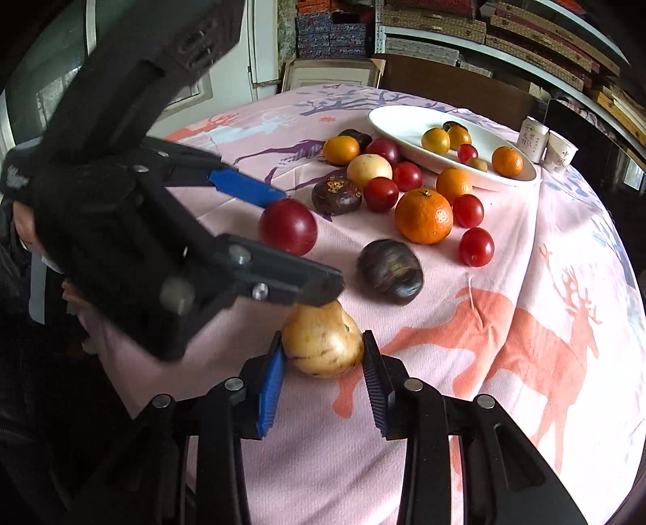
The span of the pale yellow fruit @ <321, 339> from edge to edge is 3.6 centimeters.
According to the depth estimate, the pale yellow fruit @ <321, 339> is 10.0 centimeters from the camera.
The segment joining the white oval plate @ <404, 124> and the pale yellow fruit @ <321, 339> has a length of 38.4 centimeters.
